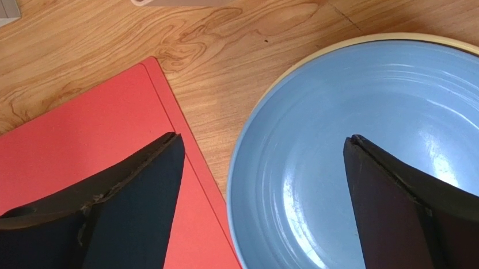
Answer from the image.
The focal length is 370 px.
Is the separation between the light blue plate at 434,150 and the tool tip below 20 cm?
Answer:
Yes
